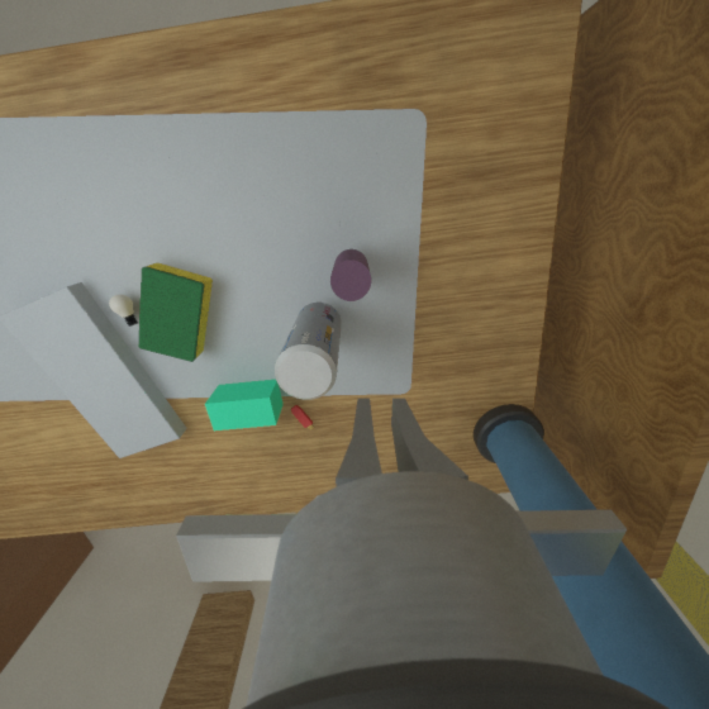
In this image, the depth of the plug near column 301, row 417 is roughly 46cm.
Relative to the camera, the sponge near column 174, row 312 sits at a depth of 37cm.
The z-distance from the camera to the box near column 95, row 370 is 41cm.
The camera sees the spot at pixel column 301, row 32 at a depth of 29cm.
Depth-wise, of the bulb near column 123, row 308 and the can near column 310, row 352, the nearer is the can.
